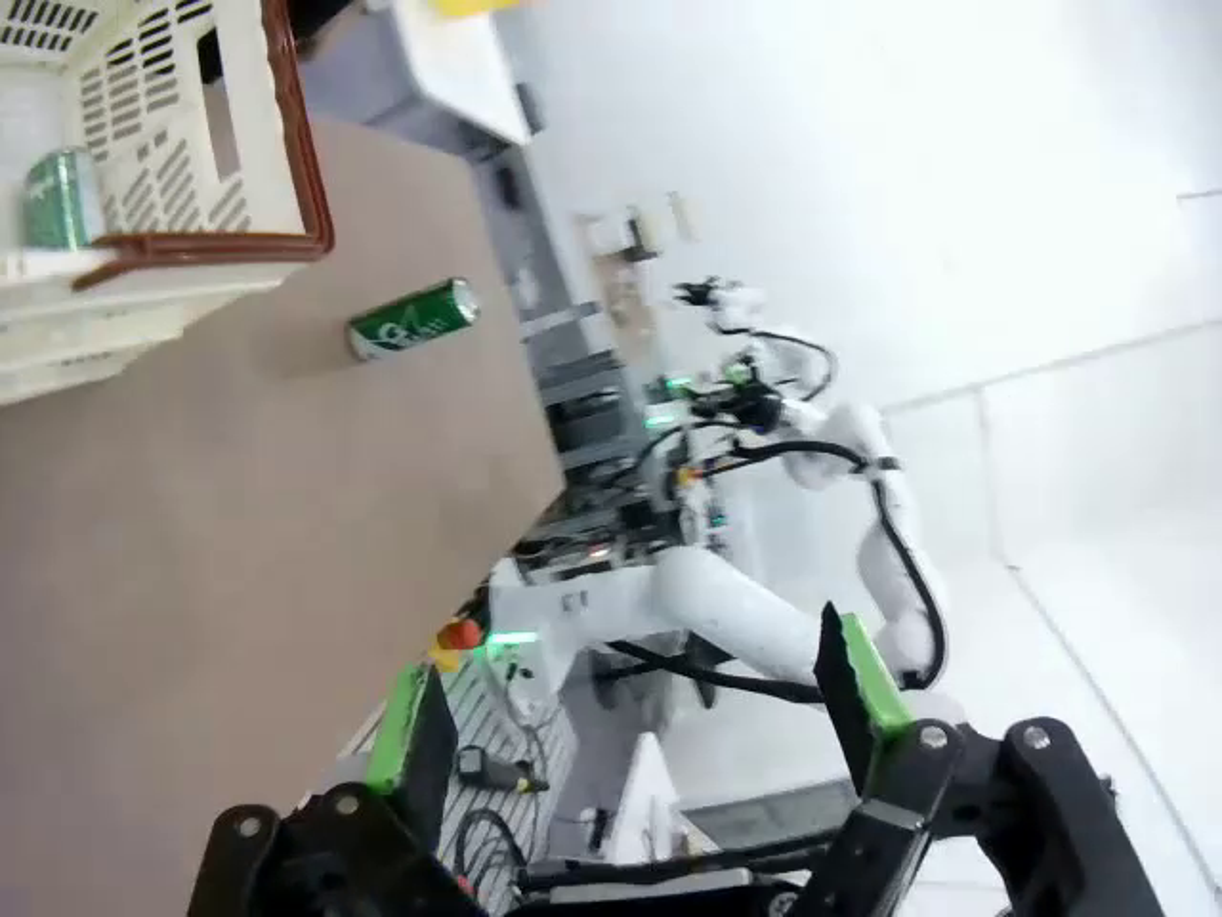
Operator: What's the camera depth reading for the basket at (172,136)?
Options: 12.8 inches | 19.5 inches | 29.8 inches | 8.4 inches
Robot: 12.8 inches
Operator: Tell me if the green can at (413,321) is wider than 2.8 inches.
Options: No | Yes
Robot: No
